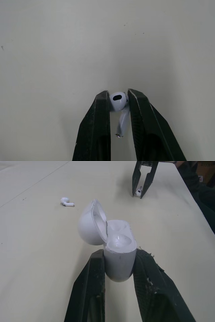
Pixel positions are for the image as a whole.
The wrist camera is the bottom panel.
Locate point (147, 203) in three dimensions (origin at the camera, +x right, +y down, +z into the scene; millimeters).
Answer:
(84, -82, 277)

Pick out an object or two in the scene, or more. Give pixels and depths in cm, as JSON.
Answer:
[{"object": "white earbud case", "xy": [118, 258], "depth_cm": 7.5}]

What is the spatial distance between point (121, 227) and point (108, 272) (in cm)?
3.3

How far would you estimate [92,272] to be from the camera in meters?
0.067

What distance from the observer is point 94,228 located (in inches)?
2.92

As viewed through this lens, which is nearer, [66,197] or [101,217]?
[101,217]

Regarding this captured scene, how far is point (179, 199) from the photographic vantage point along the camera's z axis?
1.019 ft

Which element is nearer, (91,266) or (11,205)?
(91,266)

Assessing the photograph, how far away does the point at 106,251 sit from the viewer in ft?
0.255

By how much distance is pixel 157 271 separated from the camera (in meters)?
0.068

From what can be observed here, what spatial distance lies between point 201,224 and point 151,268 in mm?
249

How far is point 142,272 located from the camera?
68 millimetres

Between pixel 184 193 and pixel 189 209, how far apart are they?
81 mm

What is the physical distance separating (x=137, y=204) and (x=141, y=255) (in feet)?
0.708

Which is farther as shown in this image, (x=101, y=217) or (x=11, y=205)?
(x=11, y=205)

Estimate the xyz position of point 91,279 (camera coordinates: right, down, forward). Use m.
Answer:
(-0.008, 0.019, 0.064)

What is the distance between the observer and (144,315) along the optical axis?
6.9 centimetres

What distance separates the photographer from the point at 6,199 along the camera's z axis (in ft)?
0.858
